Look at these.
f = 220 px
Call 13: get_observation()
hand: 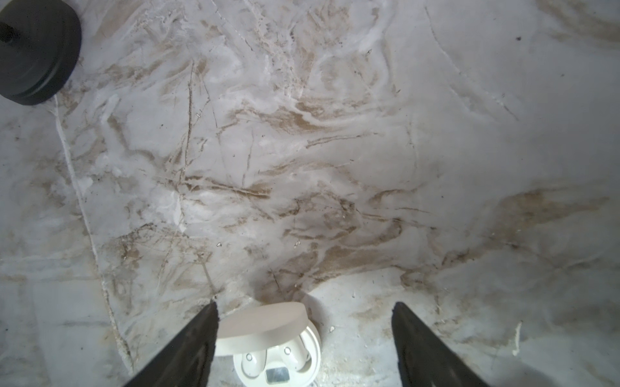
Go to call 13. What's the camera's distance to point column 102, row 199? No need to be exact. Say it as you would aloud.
Twenty centimetres.

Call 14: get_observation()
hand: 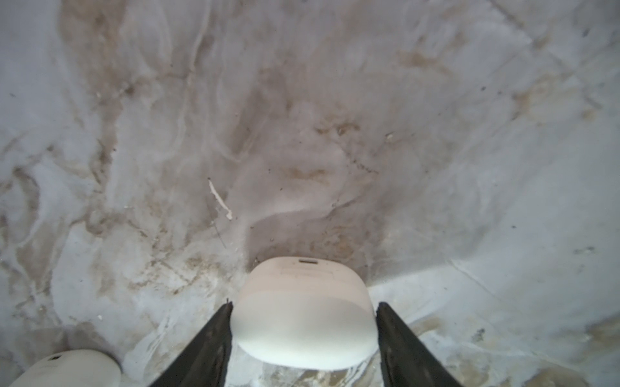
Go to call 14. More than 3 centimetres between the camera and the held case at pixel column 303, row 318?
Yep.

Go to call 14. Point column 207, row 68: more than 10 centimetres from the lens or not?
Nope.

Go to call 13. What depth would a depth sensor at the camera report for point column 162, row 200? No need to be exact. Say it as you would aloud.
Nineteen centimetres.

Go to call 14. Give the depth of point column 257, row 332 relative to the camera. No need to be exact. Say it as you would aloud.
Nine centimetres.

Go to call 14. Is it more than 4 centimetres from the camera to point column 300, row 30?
Yep.

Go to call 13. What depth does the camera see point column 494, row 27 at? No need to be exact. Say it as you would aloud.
Fifteen centimetres.

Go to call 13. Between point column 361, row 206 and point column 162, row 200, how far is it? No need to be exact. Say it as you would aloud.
Seventeen centimetres.

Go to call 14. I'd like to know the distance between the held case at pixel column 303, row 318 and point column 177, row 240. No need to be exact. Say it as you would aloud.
Seven centimetres.

